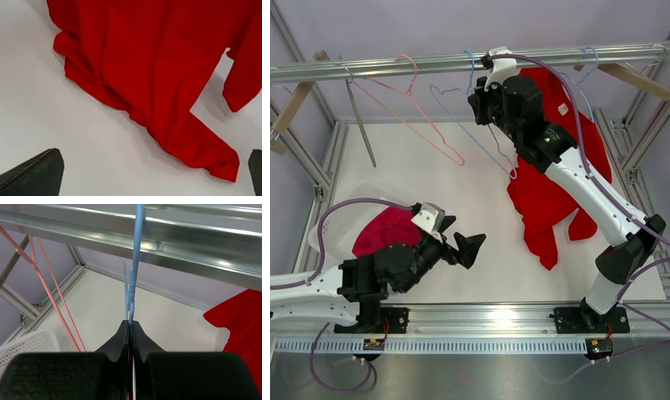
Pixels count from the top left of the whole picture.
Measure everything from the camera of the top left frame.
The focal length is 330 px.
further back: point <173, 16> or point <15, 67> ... point <15, 67>
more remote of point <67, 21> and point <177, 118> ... point <67, 21>
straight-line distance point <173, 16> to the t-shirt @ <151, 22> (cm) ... 3.3
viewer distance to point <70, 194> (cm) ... 41.5
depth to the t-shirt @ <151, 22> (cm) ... 47.3
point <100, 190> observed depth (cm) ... 42.5
